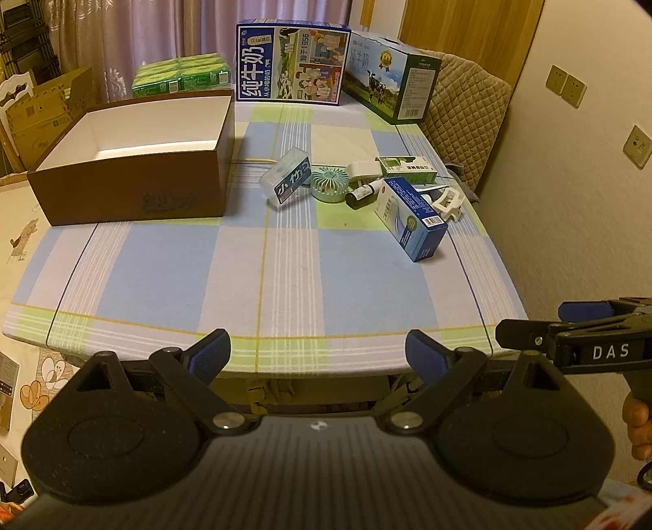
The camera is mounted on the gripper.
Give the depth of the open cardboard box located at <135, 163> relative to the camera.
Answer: 34.3 centimeters
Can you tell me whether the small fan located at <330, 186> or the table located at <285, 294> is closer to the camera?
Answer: The table
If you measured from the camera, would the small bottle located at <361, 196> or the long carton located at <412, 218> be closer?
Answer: The long carton
